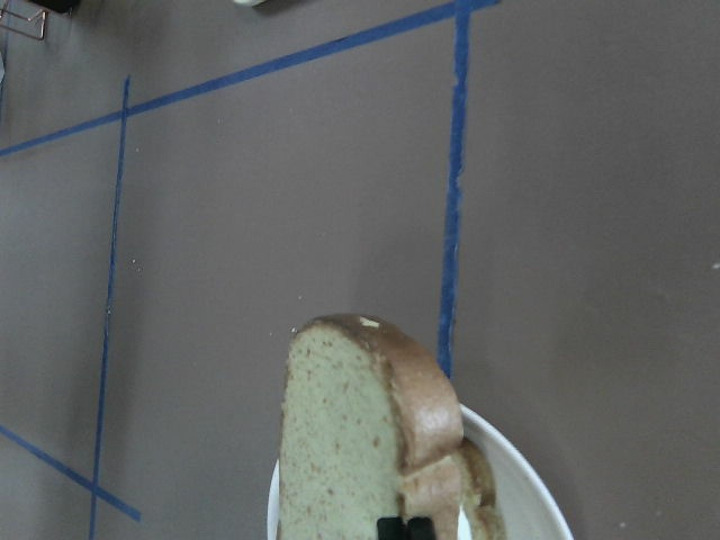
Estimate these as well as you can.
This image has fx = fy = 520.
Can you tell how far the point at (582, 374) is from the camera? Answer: 25.4 cm
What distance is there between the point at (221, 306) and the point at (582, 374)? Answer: 29.0 cm
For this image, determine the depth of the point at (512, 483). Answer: 25.7 cm
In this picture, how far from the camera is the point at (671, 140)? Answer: 23.7 cm
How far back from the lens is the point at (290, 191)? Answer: 39.1 cm
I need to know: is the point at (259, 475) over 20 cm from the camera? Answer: yes
